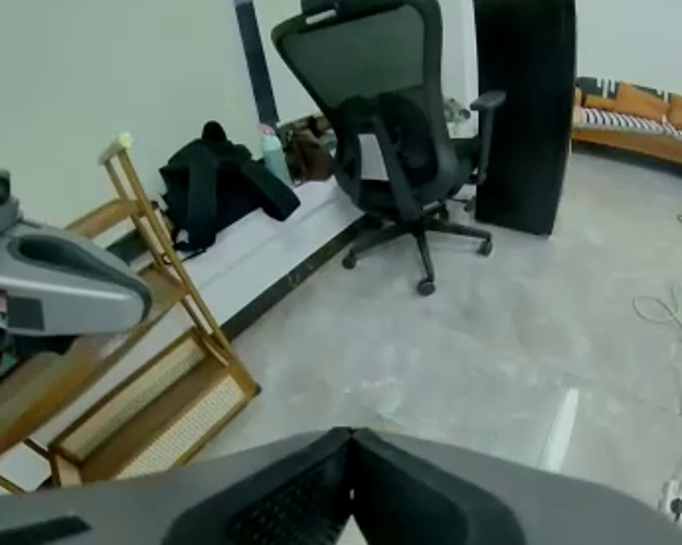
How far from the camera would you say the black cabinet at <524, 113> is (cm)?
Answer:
I'd estimate 105.4 centimeters.
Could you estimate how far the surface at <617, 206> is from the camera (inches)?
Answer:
The camera is 56.6 inches from the surface at <617, 206>.
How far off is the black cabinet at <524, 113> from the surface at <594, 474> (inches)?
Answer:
I'd say 51.8 inches.
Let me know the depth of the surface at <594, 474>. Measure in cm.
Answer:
That's 51.9 centimeters.
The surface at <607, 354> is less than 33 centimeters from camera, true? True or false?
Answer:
false
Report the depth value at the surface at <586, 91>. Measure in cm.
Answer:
The surface at <586, 91> sits about 212.2 centimeters away.
